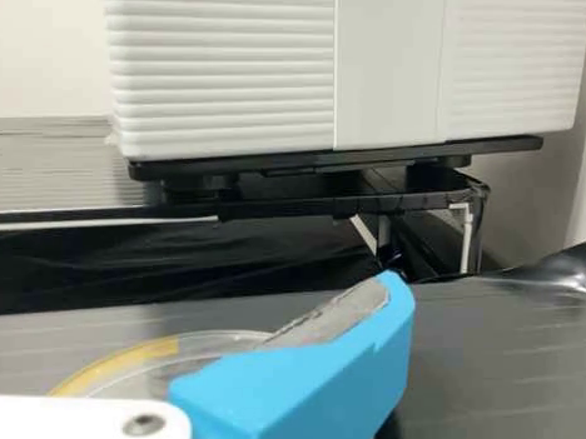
Now find how far the surface at [297, 99] is from the petri dish at [124, 365]. Measure in millimetres. Leave out the unit. Answer: 202
What's the depth to the surface at [298, 309], in millimetres? Leave out the unit. Answer: 233
So how far is the surface at [298, 309] from the surface at [229, 29], in millimetres? Leave out the unit. Answer: 173
Judging by depth only, is the petri dish at [124, 365] nearer to the viewer than the surface at [297, 99]? Answer: yes
